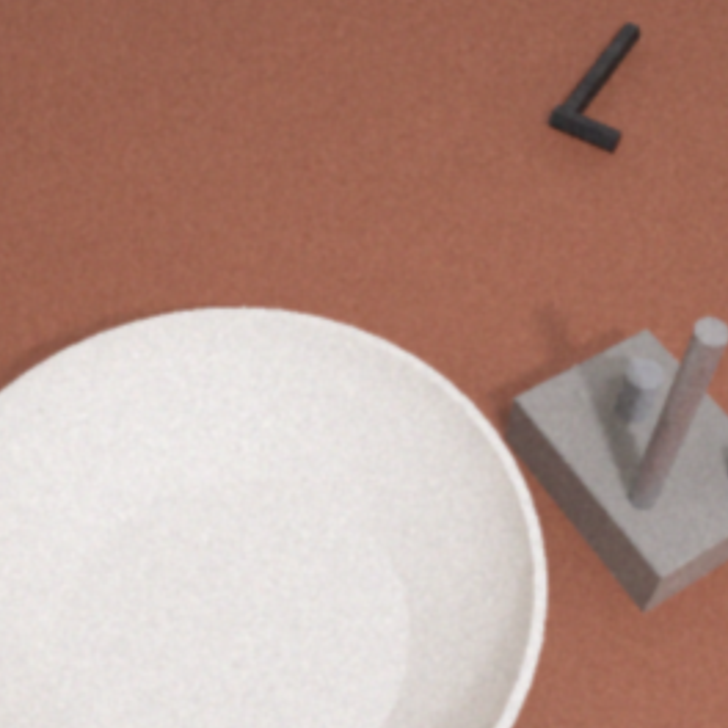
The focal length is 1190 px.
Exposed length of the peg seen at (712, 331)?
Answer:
Roughly 68 mm.
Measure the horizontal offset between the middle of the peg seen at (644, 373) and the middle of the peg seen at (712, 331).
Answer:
Roughly 27 mm.
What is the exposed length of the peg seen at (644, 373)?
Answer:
Roughly 16 mm.
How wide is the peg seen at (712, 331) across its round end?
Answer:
Roughly 7 mm.
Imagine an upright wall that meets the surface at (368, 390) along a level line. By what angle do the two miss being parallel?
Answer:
Roughly 29°.
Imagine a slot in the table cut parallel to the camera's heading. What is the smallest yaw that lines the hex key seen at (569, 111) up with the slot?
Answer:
Roughly 30°.
